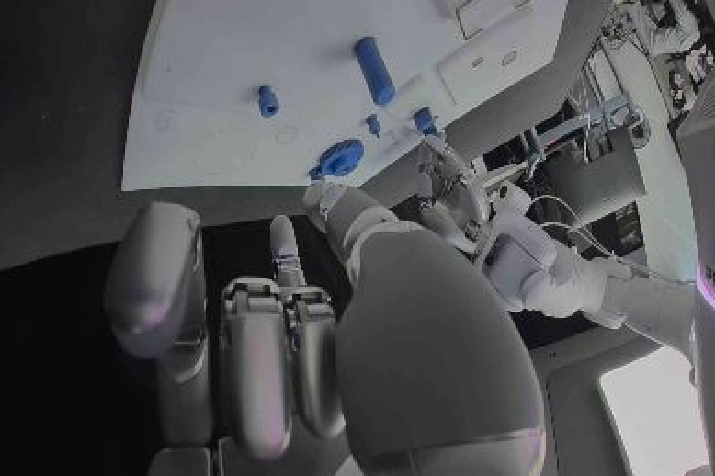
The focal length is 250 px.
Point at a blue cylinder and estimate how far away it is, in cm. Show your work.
Pixel: (370, 61)
Opposite edges: (361, 38), (387, 103)
Size in the image = sqrt((387 - 361)^2 + (103 - 38)^2) = 70 px
Real size ≈ 4.1 cm
Distance = focal length * real size / size in the image = 250 * 4.1 / 70 = 14.6 cm
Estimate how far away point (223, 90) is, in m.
0.129
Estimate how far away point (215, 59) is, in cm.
10.7
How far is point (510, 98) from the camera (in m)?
0.337
